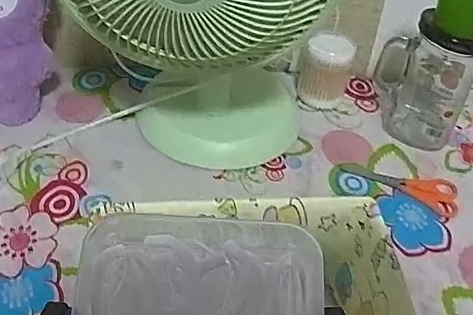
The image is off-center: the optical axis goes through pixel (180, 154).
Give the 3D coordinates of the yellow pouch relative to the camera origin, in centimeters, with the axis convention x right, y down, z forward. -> 11.7, 5.6, 35.8
